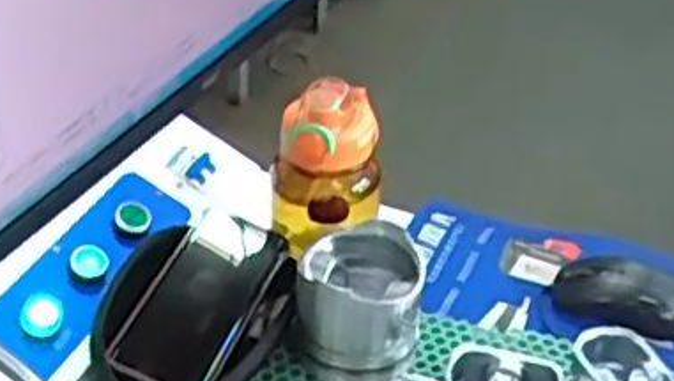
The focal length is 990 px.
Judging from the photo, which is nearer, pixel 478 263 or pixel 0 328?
pixel 0 328

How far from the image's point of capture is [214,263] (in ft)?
2.547

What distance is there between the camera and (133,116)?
559 mm

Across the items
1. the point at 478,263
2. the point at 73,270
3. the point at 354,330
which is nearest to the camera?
the point at 354,330

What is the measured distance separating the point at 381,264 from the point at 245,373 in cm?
12.6

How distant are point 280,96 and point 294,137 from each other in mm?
1375

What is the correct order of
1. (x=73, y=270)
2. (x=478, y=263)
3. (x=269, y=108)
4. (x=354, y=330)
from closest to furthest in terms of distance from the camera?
(x=354, y=330), (x=73, y=270), (x=478, y=263), (x=269, y=108)

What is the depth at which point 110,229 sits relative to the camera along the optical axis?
0.787 meters

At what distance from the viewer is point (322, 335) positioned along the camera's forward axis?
0.674 meters

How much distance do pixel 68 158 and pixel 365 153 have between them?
277 mm

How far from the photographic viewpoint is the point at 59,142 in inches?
19.82

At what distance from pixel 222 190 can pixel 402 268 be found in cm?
19.6

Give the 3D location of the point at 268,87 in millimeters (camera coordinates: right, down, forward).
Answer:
(-146, -217, 2081)

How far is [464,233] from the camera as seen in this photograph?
0.867m

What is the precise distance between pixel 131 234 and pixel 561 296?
1.130ft

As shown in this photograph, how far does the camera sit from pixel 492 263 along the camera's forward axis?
0.827 metres

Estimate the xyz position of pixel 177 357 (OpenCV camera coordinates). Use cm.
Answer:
(-14.2, 14.8, 88.2)

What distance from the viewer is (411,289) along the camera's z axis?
68.0 cm

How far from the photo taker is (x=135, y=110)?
1.832 ft

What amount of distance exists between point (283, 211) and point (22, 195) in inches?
12.70

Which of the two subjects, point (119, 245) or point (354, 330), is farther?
point (119, 245)

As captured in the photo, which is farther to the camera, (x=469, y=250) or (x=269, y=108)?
(x=269, y=108)

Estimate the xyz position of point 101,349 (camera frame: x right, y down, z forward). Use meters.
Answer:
(-0.162, 0.110, 0.683)
